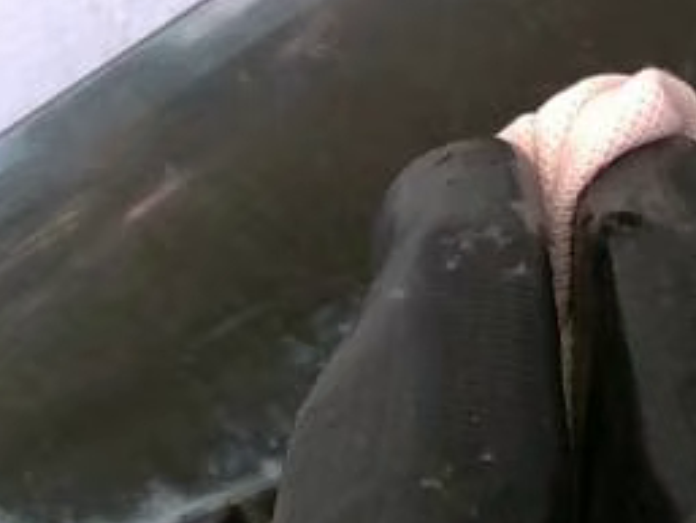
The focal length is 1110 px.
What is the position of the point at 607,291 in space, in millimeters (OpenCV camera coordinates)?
(17, 2, 71)

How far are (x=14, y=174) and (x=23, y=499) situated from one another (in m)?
0.098

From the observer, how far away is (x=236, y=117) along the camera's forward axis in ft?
0.968

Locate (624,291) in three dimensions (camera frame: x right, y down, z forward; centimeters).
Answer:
(1.7, 0.2, 6.9)

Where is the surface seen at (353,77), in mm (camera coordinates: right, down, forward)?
(2, -49, 291)

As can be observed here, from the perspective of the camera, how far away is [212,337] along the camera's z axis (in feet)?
1.047

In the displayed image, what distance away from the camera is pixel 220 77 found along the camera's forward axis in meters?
0.291

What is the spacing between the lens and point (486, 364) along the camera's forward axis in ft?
0.213

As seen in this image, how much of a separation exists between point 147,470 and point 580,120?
265 mm

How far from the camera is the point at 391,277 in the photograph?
0.074 metres

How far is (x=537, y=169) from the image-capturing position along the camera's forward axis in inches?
3.46

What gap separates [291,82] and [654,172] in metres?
0.218

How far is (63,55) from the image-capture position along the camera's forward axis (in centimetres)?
44.5

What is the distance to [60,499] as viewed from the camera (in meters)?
0.338

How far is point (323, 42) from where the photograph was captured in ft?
0.945
